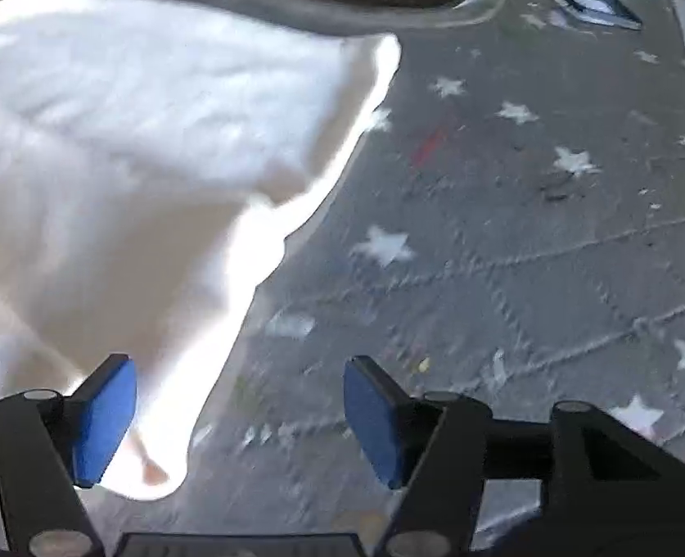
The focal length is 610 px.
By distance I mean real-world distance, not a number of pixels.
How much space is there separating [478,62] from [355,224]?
20.2 cm

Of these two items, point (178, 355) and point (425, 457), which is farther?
point (178, 355)

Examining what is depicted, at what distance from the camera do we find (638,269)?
0.286 m

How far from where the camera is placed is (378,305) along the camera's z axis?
0.245 metres

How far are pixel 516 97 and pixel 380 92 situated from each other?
10.4 cm

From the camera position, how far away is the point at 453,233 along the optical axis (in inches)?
11.04

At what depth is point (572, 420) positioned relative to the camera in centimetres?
8.5

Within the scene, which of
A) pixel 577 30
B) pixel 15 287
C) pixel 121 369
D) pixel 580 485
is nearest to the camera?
pixel 580 485

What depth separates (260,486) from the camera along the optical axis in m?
0.188

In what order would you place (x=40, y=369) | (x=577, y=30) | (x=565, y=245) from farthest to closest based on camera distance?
1. (x=577, y=30)
2. (x=565, y=245)
3. (x=40, y=369)

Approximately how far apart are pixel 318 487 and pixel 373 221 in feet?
0.425

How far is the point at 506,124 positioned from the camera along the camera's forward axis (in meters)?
0.352

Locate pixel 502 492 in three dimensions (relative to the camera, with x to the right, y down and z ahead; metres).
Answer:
(0.057, 0.073, 0.195)

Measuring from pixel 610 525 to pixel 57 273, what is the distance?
216mm

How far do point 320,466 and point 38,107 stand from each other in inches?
9.40

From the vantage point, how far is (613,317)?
26.2cm

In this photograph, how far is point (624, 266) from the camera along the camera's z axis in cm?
28.4

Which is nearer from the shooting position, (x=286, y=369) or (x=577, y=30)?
(x=286, y=369)

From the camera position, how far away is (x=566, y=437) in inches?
3.15

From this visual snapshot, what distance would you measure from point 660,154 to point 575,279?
0.526ft

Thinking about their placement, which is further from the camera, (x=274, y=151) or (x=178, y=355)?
(x=274, y=151)

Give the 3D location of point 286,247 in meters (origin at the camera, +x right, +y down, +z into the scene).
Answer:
(-0.024, -0.013, 0.259)

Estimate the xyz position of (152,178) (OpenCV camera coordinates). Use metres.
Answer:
(-0.087, -0.046, 0.267)
